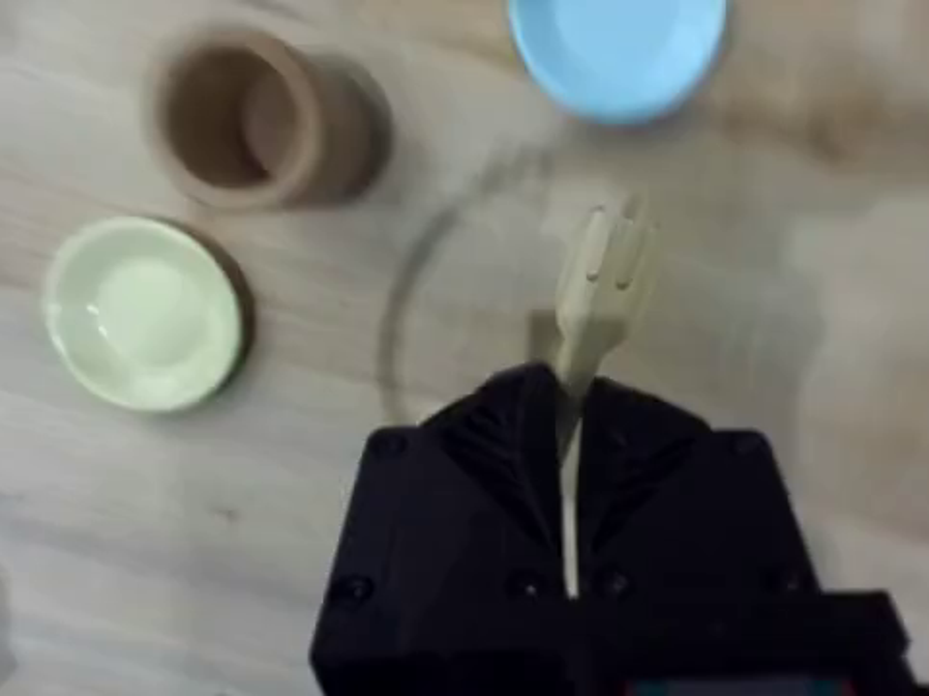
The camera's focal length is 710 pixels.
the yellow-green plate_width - 3.2 inches.
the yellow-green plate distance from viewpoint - 11.5 inches.
